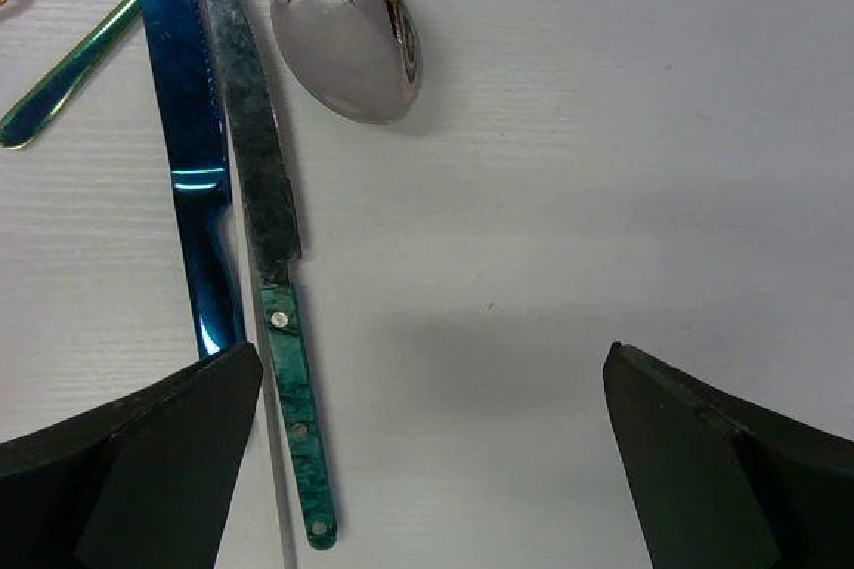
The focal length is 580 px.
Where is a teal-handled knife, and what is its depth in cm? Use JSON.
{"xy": [241, 77], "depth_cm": 19.2}
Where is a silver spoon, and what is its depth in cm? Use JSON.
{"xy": [346, 33], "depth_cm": 17.2}
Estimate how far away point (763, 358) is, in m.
0.231
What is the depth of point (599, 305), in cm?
22.2
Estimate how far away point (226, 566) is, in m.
0.251
